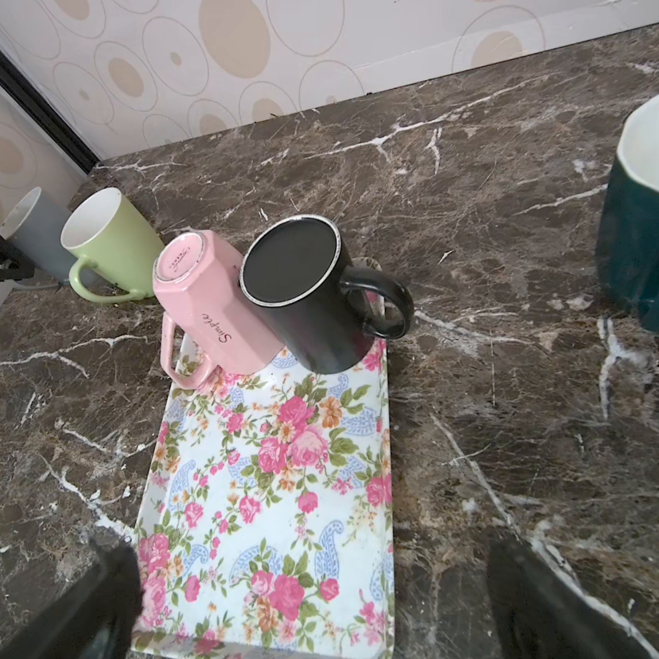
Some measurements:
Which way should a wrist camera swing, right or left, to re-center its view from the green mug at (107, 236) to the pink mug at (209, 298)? right
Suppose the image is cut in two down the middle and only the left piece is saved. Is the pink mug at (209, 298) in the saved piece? yes
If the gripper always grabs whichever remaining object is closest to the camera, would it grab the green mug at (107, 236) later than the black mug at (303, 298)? yes
